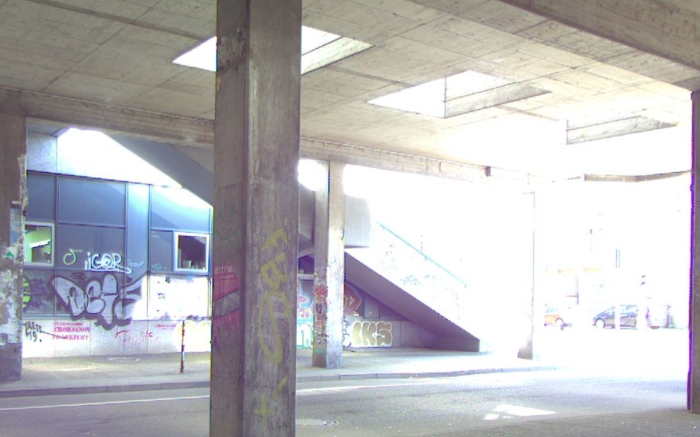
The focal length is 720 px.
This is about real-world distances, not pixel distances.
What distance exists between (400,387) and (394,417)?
3419 mm

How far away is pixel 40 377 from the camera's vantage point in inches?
449

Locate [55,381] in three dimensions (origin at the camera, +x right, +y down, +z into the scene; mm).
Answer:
(-4765, 2516, 10921)

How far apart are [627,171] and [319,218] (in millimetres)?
9375

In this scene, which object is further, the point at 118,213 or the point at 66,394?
the point at 118,213

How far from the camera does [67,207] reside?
15.9 metres

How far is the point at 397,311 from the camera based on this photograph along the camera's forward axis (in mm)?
22337

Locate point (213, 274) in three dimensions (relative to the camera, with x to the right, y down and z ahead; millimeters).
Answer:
(-1047, 403, 5400)

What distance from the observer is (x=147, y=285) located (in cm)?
1706

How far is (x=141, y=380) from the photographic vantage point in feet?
39.0

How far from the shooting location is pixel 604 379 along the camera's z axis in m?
14.2

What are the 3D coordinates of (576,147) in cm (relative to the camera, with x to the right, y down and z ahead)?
(508, -150, 1766)

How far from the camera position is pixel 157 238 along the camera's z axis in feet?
56.8

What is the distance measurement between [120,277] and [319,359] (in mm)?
5149

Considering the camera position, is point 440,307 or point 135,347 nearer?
point 135,347

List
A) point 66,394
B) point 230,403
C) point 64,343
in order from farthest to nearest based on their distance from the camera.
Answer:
point 64,343 → point 66,394 → point 230,403

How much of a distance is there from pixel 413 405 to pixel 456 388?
2.46m

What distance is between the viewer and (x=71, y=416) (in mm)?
8154

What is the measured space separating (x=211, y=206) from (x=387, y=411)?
189 inches

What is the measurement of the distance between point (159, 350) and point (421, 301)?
305 inches

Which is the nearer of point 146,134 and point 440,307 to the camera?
point 146,134

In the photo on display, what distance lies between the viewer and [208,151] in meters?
5.49

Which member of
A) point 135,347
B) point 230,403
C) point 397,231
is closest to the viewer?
point 230,403
